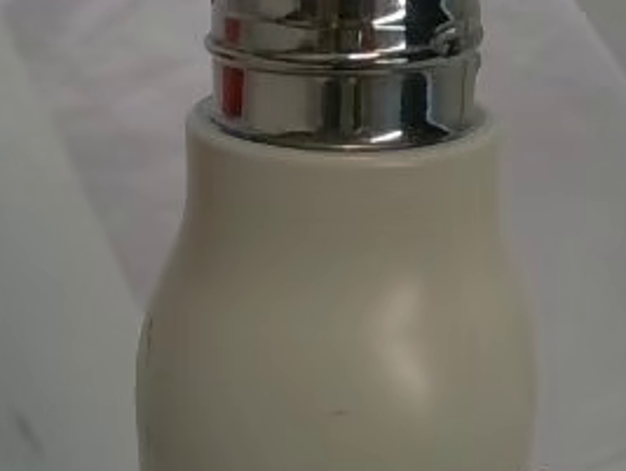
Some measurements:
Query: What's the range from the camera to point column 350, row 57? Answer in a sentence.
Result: That's 121 millimetres.
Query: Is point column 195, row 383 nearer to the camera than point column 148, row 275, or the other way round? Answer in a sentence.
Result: The nearer one is point column 195, row 383.
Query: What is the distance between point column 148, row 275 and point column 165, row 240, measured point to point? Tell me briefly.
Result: Close to 25 millimetres.
